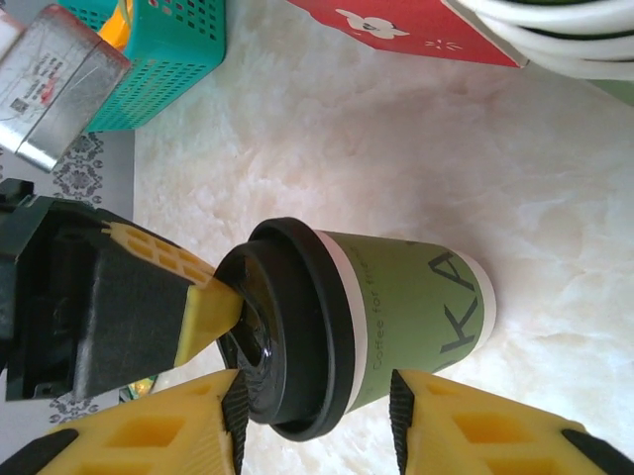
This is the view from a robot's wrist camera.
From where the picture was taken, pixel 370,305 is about 14 cm away.
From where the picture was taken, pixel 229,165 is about 41 cm away.
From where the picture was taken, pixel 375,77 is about 27 cm away.
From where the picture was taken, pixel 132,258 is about 13 cm away.
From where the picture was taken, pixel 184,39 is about 37 cm away.
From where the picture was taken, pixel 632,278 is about 17 cm away.
